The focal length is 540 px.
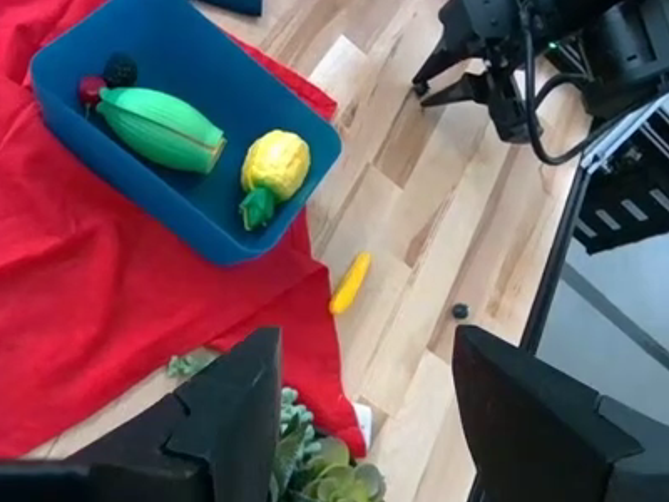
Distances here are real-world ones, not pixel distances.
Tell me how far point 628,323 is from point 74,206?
2.122 meters

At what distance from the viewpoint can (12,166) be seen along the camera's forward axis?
35.4cm

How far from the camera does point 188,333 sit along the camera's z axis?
0.385 metres

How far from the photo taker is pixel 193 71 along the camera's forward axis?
42.5 centimetres

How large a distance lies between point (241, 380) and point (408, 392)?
412mm

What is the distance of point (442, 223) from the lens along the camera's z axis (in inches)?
21.16

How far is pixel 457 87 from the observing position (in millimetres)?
521

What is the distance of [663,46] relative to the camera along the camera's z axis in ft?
1.319

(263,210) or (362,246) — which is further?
(362,246)

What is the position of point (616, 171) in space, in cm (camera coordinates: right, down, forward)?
(40.1, -11.3, 77.5)

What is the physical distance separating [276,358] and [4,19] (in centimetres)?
41.4

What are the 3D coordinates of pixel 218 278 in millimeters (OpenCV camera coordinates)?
(-87, 21, 406)

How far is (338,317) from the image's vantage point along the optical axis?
45.5cm

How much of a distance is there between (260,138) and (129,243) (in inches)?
5.30

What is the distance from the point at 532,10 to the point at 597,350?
174.2cm

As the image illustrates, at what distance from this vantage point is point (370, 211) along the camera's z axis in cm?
50.0

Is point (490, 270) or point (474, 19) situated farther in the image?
point (490, 270)

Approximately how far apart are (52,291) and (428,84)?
0.409 m

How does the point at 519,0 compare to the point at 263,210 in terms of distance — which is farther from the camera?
the point at 519,0

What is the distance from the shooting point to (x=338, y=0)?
1.812ft

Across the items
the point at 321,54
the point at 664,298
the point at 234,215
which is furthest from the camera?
the point at 664,298

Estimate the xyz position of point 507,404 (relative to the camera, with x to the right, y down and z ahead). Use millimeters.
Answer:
(26, 23, 81)

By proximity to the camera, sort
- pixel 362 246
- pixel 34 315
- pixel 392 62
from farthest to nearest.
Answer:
pixel 392 62 > pixel 362 246 > pixel 34 315
